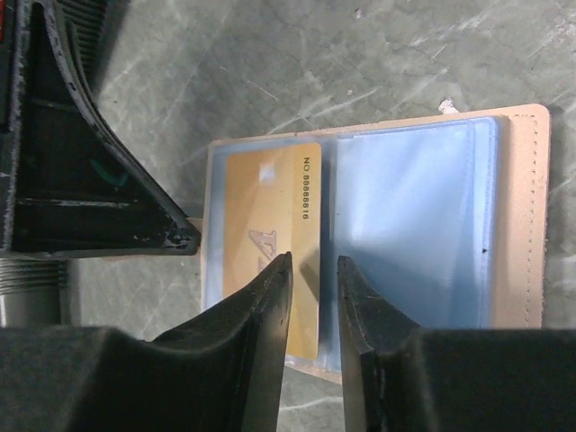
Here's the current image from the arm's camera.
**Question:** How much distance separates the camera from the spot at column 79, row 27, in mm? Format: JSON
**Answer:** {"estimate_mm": 290}

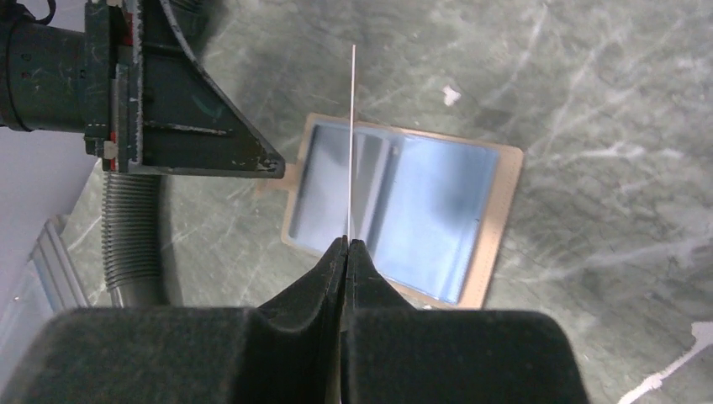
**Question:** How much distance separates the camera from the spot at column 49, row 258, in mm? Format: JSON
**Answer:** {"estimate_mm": 489}

